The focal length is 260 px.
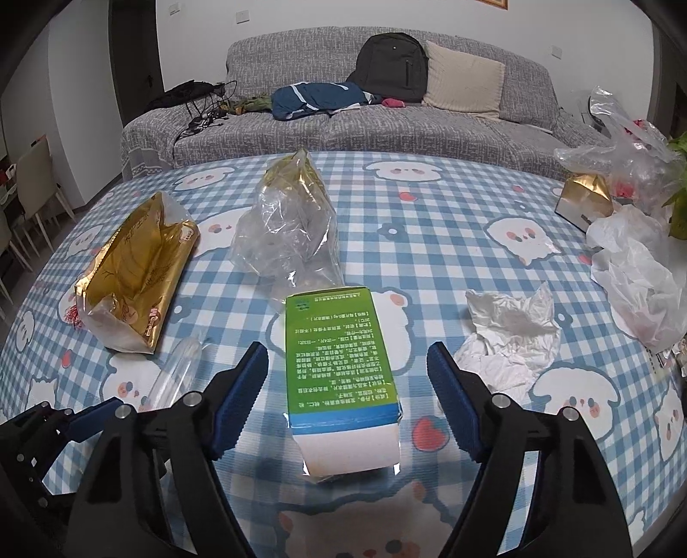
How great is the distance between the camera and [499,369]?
0.434 ft

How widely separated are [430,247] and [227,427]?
0.23m

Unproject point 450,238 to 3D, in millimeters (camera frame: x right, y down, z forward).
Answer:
(103, -43, 258)

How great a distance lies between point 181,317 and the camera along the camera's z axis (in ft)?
0.62

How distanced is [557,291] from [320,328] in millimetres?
236

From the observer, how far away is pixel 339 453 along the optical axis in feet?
0.29

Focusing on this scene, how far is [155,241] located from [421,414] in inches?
11.14

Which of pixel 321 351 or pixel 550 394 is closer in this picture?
pixel 321 351

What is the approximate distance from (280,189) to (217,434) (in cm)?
16.1

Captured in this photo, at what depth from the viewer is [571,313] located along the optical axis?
0.19 meters

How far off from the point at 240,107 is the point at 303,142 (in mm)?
558

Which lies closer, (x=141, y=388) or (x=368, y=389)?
(x=368, y=389)

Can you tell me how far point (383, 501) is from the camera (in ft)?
0.35

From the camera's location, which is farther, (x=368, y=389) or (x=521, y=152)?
(x=521, y=152)

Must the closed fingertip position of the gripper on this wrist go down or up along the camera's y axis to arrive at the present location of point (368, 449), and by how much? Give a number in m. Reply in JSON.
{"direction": "down", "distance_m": 0.031}

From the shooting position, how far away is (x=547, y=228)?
279mm

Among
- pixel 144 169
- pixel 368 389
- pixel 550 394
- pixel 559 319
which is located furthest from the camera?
pixel 144 169

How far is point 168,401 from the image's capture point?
140 mm

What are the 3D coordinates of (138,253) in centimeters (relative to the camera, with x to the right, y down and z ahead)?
(-19.7, -2.4, 18.8)

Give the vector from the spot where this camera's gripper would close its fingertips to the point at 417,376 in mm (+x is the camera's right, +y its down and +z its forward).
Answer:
(43, 26, 31)

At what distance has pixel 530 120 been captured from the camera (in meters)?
1.03

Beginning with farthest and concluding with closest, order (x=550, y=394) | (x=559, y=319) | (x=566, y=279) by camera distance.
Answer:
(x=566, y=279)
(x=559, y=319)
(x=550, y=394)

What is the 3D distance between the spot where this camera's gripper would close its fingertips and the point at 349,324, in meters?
0.01

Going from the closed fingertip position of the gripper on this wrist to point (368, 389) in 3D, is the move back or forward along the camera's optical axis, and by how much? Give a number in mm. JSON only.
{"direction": "back", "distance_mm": 23}

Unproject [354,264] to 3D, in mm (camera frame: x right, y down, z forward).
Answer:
(4, -13, 231)

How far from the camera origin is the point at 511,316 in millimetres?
149

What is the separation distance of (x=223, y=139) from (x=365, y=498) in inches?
39.66
